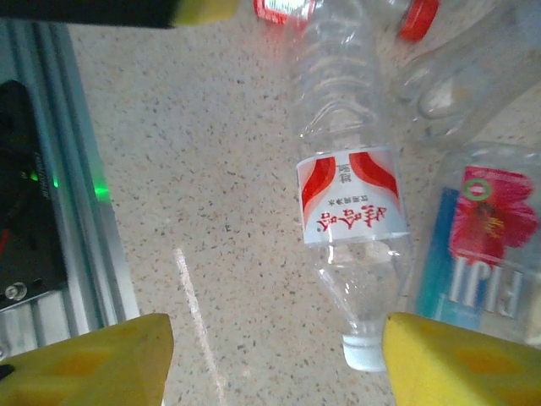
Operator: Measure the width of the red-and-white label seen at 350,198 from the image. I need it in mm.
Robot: That'd be about 54 millimetres.
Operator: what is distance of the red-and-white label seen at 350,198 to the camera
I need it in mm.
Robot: The depth is 178 millimetres.
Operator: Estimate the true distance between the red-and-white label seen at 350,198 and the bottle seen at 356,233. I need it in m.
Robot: That's roughly 0.019 metres.
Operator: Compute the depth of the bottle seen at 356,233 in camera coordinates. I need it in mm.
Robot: Roughly 175 millimetres from the viewpoint.
